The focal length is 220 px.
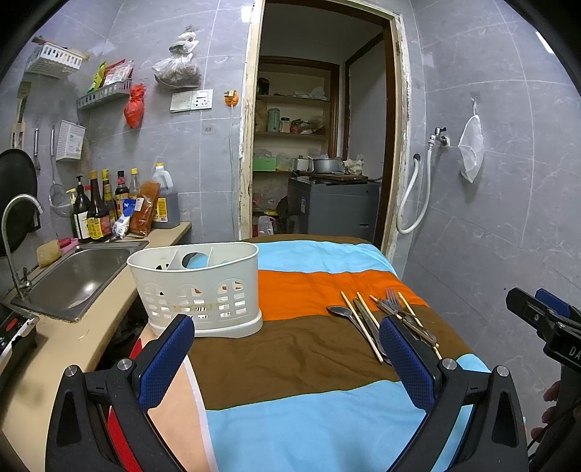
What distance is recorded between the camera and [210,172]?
809 mm

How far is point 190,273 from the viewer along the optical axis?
250mm

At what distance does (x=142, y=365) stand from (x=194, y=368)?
0.737ft

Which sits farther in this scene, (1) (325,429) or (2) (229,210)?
(2) (229,210)

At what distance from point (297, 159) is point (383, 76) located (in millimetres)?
1122

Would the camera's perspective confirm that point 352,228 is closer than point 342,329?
No

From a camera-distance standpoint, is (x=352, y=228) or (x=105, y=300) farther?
(x=352, y=228)

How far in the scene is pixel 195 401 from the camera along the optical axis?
203mm

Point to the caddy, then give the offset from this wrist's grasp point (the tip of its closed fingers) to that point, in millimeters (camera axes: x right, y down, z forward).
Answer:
(198, 287), offset (-111, 8, 132)

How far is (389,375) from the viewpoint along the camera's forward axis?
0.239 metres

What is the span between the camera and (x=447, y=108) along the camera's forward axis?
0.639 meters

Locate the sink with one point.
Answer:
(78, 278)

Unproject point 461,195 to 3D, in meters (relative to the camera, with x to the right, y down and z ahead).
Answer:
(0.712, -0.236, 0.689)

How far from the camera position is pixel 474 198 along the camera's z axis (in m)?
0.622

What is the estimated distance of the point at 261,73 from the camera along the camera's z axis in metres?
1.693

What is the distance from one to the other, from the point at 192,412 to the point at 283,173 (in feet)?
7.014

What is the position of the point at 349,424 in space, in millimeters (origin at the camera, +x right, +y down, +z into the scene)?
(66, 183, 180)

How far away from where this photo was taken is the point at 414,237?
102.5cm

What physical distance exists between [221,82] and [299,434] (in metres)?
1.023
